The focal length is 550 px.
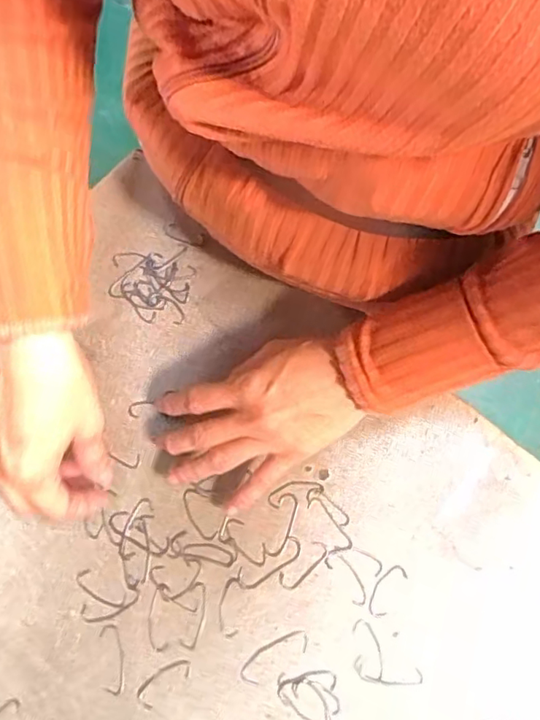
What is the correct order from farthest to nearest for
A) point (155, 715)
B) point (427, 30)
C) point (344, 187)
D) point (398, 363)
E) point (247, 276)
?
point (247, 276), point (155, 715), point (398, 363), point (344, 187), point (427, 30)

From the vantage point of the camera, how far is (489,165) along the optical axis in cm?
23.8

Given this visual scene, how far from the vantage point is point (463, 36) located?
15.1cm

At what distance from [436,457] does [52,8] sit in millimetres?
353

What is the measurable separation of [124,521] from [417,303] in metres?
0.248

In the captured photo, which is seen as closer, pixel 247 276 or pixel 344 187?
pixel 344 187

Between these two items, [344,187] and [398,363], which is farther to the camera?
[398,363]

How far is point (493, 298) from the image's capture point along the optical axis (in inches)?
11.68

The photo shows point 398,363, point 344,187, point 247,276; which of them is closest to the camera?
point 344,187

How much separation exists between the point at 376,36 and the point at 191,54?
10.7cm

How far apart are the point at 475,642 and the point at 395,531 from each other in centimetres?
8.5

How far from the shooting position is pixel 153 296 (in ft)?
1.422

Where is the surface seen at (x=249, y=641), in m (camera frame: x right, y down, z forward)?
(-0.013, 0.185, 0.368)

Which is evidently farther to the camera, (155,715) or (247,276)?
(247,276)

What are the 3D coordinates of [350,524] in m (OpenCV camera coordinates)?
(0.056, 0.114, 0.384)

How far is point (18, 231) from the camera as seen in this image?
10.78 inches

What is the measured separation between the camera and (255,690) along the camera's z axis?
14.20 inches

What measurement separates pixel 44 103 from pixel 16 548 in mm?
288

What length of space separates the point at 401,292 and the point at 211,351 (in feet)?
0.504

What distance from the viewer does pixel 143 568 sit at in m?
0.382

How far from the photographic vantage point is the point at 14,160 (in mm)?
270

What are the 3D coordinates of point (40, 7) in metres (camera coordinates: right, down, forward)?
(-0.111, -0.172, 0.267)

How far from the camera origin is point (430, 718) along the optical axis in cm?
35.2
